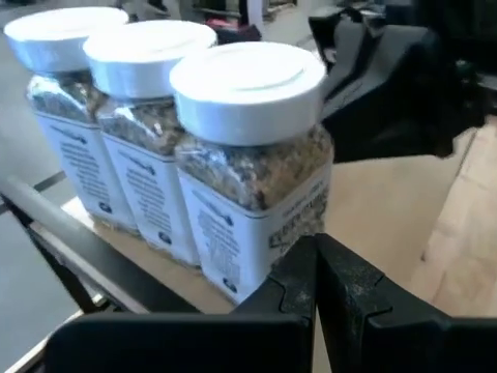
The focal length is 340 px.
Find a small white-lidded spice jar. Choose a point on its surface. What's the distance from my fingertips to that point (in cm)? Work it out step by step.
Where the fingertips would meet: at (311, 248), depth ≈ 11.0 cm
Small white-lidded spice jar: at (254, 153), depth ≈ 9.8 cm
Ahead = object depth - fingertip depth = 9.8 - 11.0 = -1.2 cm
Right of the fingertips ≈ -1.8 cm
Down from the fingertips ≈ -2.9 cm
Total distance = √(ahead² + right² + down²) = √((-1.2)² + (-1.8)² + (-2.9)²) = 3.6 cm
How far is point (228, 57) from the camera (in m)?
0.10
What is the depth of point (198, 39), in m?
0.12
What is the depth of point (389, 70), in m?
0.14
